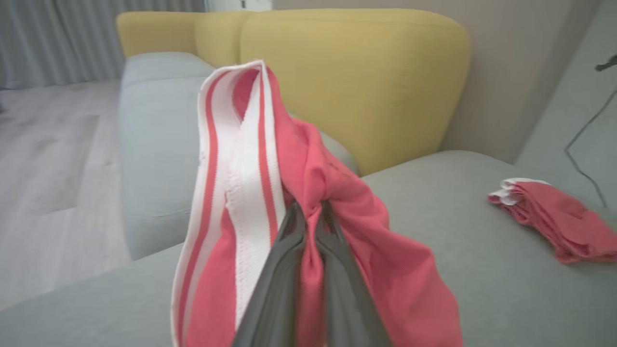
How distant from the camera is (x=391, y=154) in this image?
2.192ft

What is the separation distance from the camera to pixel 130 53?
2046 millimetres

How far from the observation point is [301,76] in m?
0.86

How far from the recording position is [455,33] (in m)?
0.57

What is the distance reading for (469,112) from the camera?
0.71 m

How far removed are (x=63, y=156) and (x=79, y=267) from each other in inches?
36.30

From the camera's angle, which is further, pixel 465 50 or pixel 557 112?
pixel 557 112

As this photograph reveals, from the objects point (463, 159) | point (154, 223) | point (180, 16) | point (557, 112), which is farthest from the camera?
point (180, 16)

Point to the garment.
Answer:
(367,232)

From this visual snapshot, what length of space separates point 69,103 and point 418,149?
2.79m

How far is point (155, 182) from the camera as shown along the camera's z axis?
477mm

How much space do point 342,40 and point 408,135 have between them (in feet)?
1.08

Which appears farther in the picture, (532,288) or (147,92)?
(147,92)

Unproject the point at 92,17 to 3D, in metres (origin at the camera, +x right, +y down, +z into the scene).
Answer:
(-2.314, -1.780, 2.353)

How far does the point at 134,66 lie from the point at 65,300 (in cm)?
186.2

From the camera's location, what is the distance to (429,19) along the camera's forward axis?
54.2 centimetres

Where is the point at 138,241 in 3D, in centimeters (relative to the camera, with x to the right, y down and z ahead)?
(-31.8, 10.8, 43.1)

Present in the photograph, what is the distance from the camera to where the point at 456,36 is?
0.57 meters
